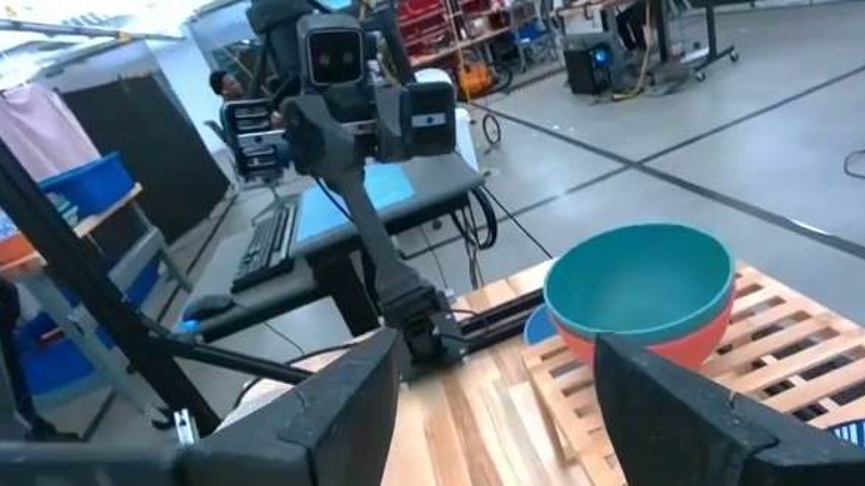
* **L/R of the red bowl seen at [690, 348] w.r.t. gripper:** Right
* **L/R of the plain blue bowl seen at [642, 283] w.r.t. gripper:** Right
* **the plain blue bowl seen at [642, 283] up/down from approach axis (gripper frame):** 11.7 cm down
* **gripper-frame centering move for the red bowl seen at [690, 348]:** 15.8 cm right, 11.8 cm down
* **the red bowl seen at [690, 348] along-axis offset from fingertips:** 20.7 cm
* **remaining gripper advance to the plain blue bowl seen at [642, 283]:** 32.8 cm
